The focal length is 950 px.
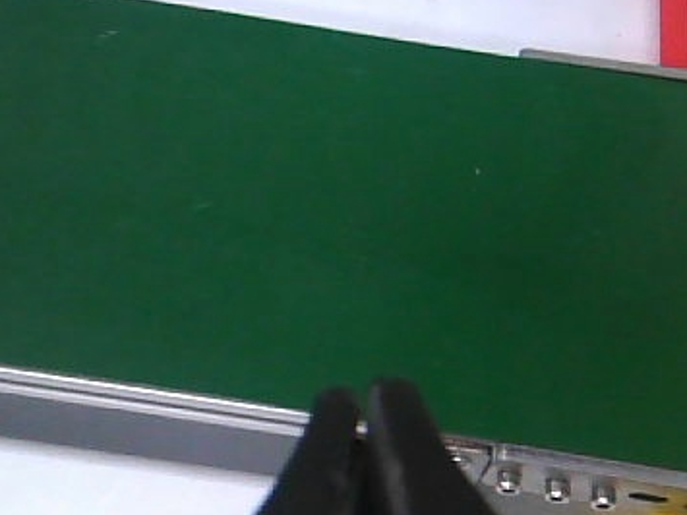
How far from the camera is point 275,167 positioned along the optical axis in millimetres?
324

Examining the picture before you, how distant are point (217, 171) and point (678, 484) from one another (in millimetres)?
174

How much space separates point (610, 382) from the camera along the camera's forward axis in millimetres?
295

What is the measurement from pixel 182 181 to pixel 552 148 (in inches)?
5.09

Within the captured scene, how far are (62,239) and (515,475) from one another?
0.16 metres

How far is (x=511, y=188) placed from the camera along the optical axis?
0.33 m

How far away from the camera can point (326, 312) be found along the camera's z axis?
30.0 centimetres

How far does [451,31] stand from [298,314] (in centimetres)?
20.3

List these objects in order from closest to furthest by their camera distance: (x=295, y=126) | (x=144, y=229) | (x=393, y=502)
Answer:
1. (x=393, y=502)
2. (x=144, y=229)
3. (x=295, y=126)

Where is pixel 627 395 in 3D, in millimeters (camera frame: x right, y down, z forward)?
(87, 42, 294)

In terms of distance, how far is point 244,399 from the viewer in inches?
11.28

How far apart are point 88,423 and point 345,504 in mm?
243

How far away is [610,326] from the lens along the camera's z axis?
304 millimetres

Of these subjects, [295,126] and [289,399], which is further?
[295,126]

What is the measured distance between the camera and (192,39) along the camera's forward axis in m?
0.35

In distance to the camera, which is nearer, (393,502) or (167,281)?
(393,502)

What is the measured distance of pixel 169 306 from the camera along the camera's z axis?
0.977ft

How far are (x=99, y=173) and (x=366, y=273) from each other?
95 mm

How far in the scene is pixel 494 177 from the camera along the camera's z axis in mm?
327

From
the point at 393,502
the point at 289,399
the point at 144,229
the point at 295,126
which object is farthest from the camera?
the point at 295,126

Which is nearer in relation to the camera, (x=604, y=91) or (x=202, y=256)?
(x=202, y=256)

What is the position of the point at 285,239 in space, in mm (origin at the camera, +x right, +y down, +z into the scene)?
(-19, -6, 311)

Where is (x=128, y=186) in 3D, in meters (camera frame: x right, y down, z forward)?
(-0.071, -0.023, 0.316)
